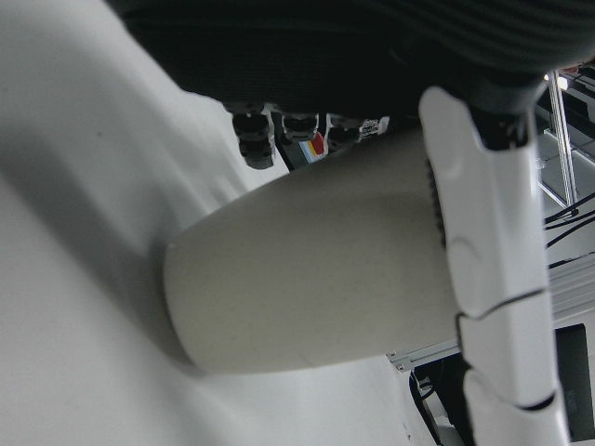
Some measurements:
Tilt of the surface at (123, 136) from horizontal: 0 deg
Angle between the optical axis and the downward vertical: 78 deg
